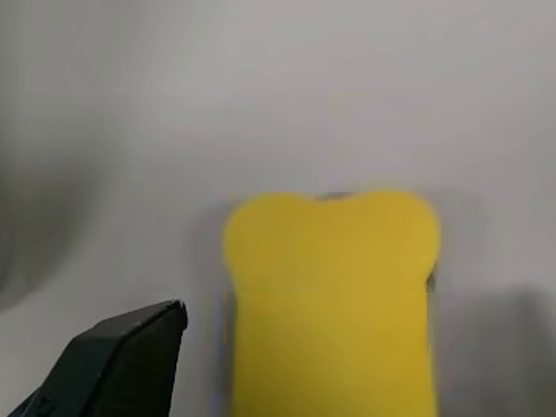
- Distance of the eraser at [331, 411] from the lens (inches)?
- 3.9 inches
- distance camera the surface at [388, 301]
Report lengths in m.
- 0.106 metres
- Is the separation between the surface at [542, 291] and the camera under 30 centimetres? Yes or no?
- yes
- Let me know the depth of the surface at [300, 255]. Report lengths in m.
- 0.111 metres
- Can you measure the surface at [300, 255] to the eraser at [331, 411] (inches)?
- 1.1 inches
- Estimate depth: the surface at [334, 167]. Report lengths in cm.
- 12.9 centimetres
